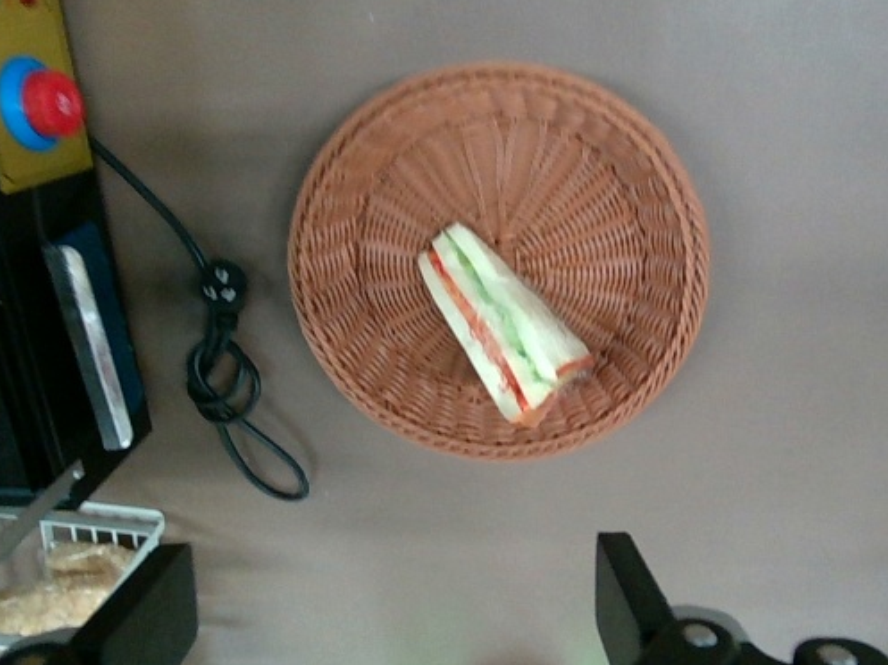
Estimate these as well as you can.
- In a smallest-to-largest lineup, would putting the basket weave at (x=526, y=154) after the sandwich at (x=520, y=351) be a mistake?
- No.
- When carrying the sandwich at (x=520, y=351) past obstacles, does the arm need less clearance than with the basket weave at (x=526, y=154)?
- Yes.
